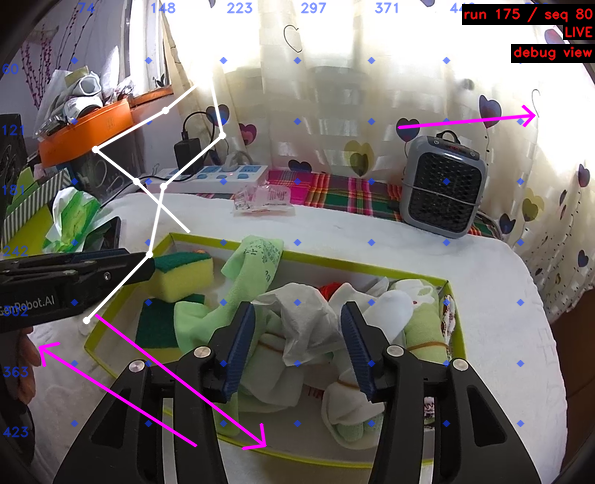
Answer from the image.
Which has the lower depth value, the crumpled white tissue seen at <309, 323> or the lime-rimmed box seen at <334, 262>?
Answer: crumpled white tissue
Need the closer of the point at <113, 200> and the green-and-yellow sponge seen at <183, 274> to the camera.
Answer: green-and-yellow sponge seen at <183, 274>
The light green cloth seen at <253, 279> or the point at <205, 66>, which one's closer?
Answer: light green cloth seen at <253, 279>
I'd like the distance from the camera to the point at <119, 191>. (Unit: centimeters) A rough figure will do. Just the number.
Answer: 42
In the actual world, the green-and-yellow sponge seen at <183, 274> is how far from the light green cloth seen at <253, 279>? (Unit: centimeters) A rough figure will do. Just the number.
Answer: 6
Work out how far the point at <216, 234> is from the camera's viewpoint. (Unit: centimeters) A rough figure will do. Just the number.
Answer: 27
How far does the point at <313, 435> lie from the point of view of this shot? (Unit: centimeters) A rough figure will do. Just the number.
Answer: 11
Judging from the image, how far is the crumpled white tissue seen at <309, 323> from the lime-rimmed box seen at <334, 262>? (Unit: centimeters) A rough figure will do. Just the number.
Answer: 8
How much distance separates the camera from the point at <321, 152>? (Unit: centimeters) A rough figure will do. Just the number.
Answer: 41
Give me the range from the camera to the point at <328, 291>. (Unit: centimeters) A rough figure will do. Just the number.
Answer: 18
